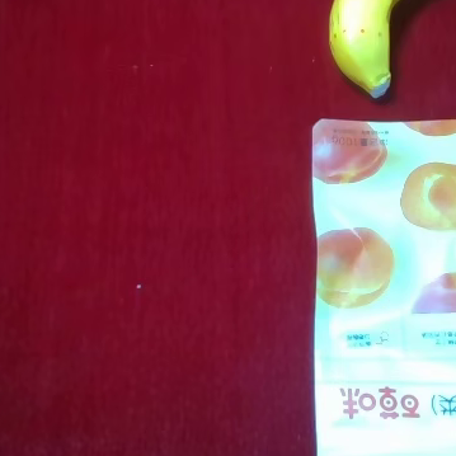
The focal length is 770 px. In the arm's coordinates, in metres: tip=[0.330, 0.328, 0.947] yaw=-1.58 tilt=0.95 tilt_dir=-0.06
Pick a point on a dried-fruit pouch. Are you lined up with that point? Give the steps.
Dried-fruit pouch: pixel (443, 282)
Spot straight below the gripper: below the image
Error right in the image ≈ 0.108 m
Error up in the image ≈ 0.103 m
Image right, in the arm's axes = (cos(yaw), sin(yaw)) = (cos(-1.58), sin(-1.58)) = (-0.009, -1.000)
Image up, in the arm's axes = (-sin(yaw), cos(yaw)) = (1.000, -0.009)
Move = error right × image right + error up × image up = 0.108 × (-0.009, -1.000) + 0.103 × (1.000, -0.009) = (0.102, -0.109) m
Target = tip + move = (0.330, 0.328) + (0.102, -0.109) = (0.432, 0.219) m
Length of the move = √(0.102² + (-0.109)²) = 0.149 m
Lined up (within 0.02 m)? 0.149 ≥ 0.02, so no
